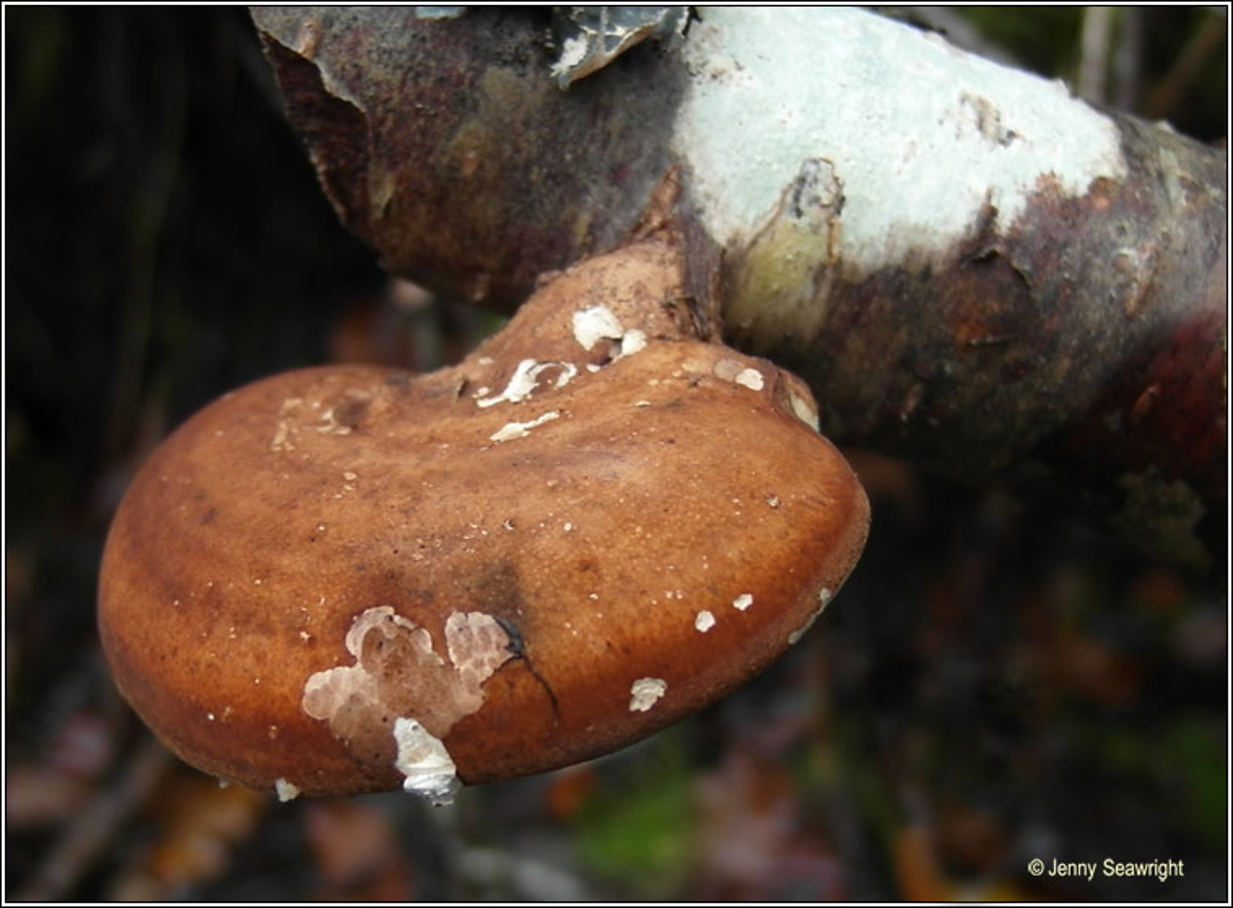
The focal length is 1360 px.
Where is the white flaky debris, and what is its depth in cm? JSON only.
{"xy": [529, 381], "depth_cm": 22.2}
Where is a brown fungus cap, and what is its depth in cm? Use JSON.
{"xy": [477, 552], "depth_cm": 19.0}
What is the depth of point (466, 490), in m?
0.195
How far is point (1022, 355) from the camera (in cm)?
24.7
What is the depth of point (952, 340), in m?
0.245
